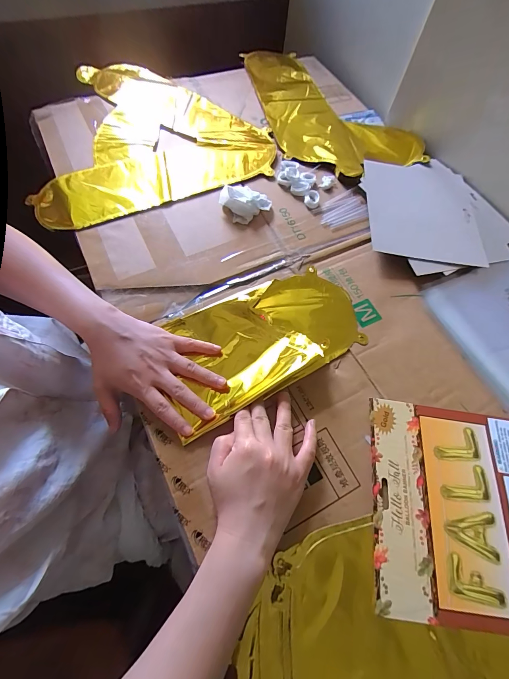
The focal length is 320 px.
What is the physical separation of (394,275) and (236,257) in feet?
0.721

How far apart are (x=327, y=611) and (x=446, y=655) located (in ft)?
0.334

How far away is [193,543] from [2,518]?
15.4cm

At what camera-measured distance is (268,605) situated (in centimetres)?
27.5

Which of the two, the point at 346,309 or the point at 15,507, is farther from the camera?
the point at 346,309

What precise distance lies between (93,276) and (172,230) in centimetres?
12.3

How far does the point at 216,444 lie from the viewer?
0.305 m

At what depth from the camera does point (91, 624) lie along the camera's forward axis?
0.527 m

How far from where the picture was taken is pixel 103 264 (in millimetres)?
419

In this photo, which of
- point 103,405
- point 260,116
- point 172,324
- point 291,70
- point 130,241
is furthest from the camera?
point 291,70

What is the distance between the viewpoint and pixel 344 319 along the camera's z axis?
1.326 feet

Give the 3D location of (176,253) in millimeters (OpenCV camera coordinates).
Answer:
(-106, -117, 435)

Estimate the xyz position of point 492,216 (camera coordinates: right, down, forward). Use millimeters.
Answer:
(372, -193, 499)

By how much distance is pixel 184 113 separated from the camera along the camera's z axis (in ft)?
1.896

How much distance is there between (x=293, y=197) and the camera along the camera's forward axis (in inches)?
19.56

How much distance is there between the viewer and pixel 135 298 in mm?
403

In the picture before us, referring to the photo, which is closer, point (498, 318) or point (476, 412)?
point (476, 412)

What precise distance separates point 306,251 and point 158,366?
0.840ft

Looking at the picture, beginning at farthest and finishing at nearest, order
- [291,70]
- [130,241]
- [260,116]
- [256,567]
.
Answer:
1. [291,70]
2. [260,116]
3. [130,241]
4. [256,567]

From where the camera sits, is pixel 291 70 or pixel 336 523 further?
pixel 291 70

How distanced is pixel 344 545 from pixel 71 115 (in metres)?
0.777

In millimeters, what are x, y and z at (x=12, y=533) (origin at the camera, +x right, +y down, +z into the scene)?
(-193, 155, 255)

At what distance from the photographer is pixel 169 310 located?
0.402m
